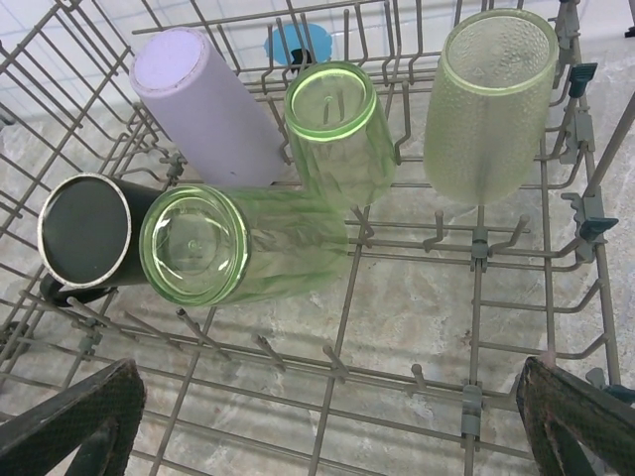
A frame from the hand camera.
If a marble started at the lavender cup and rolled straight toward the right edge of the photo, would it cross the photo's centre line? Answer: yes
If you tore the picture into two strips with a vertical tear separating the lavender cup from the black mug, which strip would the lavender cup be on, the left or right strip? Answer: right
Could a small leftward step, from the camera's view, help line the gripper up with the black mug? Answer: yes
